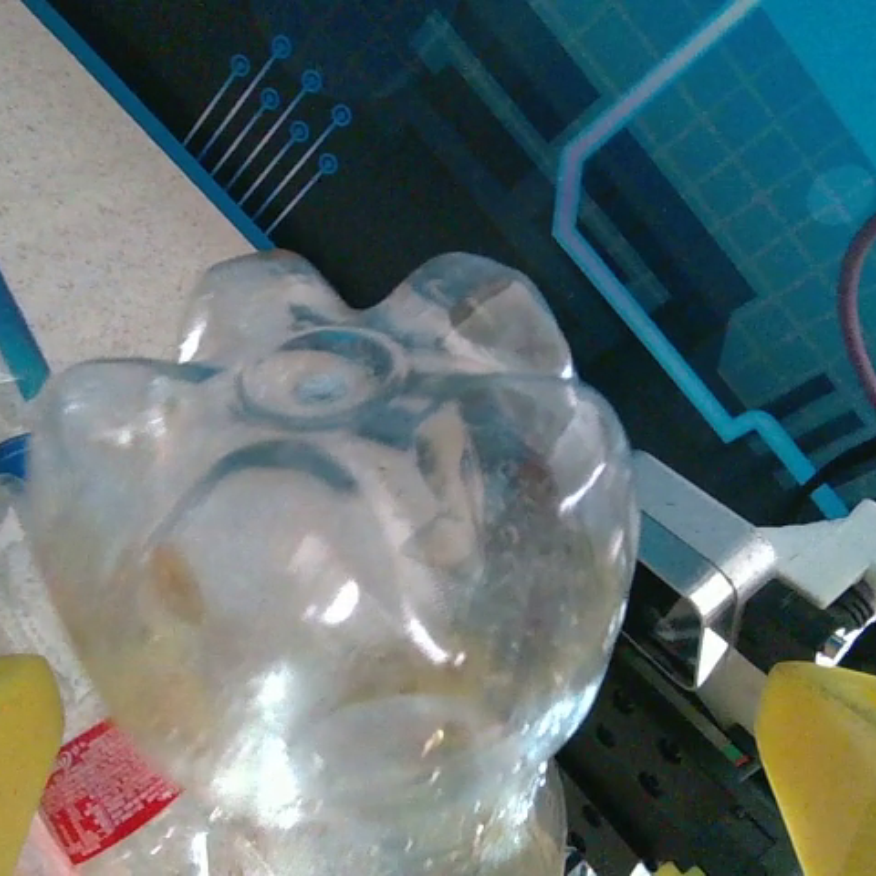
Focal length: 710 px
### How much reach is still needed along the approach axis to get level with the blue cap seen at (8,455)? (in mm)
Approximately 236 mm

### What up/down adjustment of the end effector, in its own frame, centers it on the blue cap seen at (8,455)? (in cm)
Down 9.4 cm

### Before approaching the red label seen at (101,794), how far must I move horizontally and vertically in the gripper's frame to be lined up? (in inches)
Left 4.8 in, then down 7.3 in

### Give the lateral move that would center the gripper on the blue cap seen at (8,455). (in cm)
Left 19.8 cm

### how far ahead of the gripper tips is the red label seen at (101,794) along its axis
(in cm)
Approximately 11.8 cm

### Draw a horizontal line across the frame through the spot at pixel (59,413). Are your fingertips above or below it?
Below

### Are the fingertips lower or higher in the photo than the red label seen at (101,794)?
Higher

